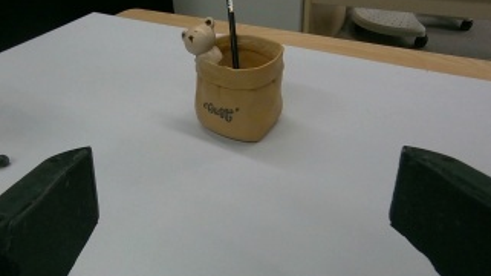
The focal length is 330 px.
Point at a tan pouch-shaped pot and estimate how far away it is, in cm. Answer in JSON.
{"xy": [237, 103], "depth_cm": 28.4}
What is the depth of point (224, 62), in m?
0.328
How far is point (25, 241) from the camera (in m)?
0.063
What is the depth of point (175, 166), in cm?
29.7
